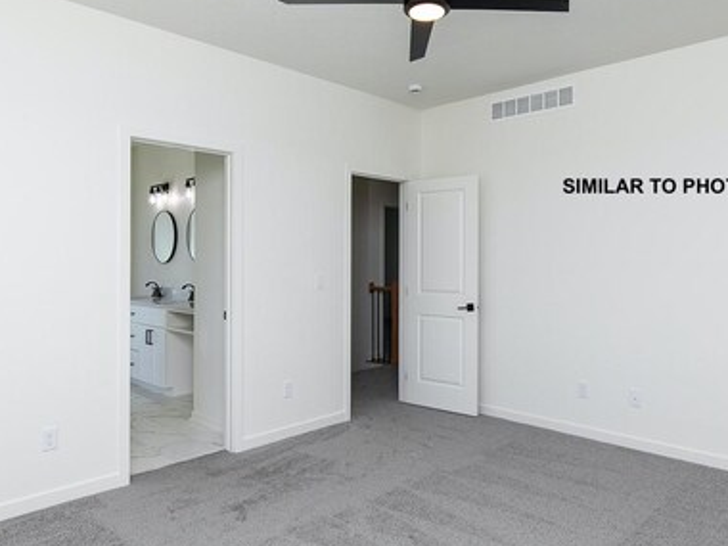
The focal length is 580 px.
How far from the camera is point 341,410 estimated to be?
4.76 m

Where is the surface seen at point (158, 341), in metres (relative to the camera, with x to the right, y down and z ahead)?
(-1.94, 0.66, 5.70)

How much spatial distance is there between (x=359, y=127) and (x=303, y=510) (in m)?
3.07

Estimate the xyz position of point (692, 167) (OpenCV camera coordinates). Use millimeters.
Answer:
(2199, -704, 3728)

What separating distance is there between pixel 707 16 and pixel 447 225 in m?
2.45

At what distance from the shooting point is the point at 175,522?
302 cm

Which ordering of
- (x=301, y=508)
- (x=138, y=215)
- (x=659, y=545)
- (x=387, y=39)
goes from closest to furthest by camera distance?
(x=659, y=545) < (x=301, y=508) < (x=387, y=39) < (x=138, y=215)

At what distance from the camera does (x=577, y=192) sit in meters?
4.33

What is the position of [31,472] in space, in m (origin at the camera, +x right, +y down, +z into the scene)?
(-1.74, 1.05, 3.22)

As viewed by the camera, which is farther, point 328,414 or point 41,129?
point 328,414

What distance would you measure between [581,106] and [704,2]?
49.1 inches

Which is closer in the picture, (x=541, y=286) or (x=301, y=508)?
(x=301, y=508)

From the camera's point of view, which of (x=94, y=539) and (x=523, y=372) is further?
(x=523, y=372)

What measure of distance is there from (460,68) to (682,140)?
1622 mm

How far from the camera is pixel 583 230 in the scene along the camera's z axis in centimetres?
430

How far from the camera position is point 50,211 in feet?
10.8

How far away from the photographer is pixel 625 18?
10.8 ft

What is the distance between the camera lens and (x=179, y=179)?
6396mm

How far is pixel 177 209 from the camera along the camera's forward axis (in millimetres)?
6389

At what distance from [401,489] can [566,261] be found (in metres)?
2.17

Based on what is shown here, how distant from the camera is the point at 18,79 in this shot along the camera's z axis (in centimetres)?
317

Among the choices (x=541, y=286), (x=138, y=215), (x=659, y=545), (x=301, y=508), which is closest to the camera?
(x=659, y=545)

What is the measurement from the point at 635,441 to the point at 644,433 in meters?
0.09
